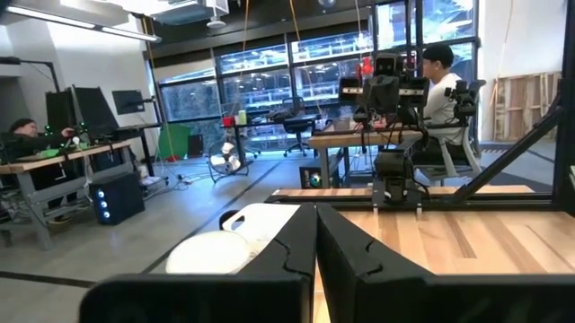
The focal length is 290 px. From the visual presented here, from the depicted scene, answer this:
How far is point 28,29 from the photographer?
3.914 metres

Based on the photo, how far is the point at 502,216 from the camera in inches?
26.23

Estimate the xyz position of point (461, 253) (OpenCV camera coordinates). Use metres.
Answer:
(0.326, 0.169, 0.547)

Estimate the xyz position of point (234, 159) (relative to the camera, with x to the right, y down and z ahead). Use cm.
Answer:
(-81.6, -8.0, 438.1)

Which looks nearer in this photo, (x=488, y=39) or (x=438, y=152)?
(x=438, y=152)

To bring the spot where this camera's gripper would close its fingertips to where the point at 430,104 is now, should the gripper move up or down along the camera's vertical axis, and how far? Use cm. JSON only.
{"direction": "up", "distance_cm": 43.5}

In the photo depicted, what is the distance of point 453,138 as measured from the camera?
6.529 feet

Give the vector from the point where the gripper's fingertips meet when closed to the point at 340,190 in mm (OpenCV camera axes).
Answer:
(160, 67, 849)

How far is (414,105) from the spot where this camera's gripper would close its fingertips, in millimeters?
580

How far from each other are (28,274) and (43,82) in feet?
9.120

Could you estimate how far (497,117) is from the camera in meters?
3.921

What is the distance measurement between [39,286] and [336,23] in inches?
178.73

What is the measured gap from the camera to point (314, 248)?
0.236 feet

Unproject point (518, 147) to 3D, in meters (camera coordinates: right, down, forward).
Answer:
(0.517, -0.038, 0.648)

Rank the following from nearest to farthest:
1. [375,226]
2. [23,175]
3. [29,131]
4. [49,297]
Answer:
[375,226], [49,297], [23,175], [29,131]

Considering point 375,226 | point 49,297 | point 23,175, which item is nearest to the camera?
point 375,226

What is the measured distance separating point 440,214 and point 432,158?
1.535 meters

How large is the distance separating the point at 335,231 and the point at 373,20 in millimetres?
4778

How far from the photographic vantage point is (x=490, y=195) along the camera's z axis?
29.49 inches

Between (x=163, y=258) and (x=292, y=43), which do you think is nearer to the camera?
(x=163, y=258)

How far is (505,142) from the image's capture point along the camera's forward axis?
12.921 ft

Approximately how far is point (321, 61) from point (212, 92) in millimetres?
1929

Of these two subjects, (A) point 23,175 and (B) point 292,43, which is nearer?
(A) point 23,175

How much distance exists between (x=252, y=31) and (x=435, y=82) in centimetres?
340.0

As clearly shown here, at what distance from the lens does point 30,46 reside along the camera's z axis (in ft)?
12.997

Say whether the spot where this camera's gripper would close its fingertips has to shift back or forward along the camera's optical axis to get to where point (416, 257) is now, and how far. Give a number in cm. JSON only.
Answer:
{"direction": "forward", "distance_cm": 44.5}

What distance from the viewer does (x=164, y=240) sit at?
8.529ft
